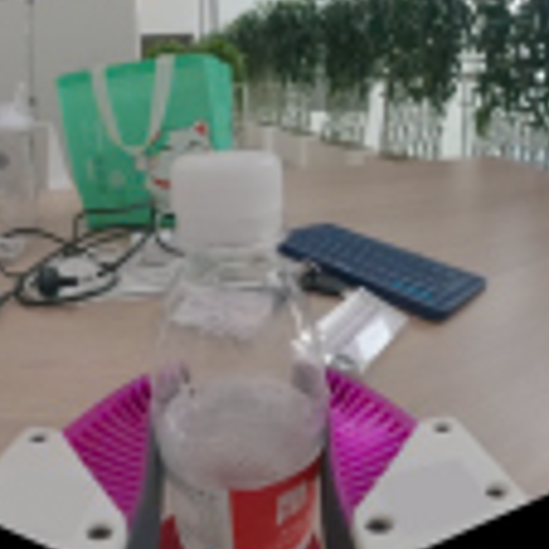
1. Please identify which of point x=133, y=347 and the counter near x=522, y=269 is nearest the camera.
Point x=133, y=347.
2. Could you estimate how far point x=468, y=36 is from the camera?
About 2.21 metres.
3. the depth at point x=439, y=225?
About 0.64 metres.
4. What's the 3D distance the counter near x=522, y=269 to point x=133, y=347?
About 0.46 metres.
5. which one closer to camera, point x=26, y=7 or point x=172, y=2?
Point x=26, y=7.
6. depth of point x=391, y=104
About 2.99 metres.
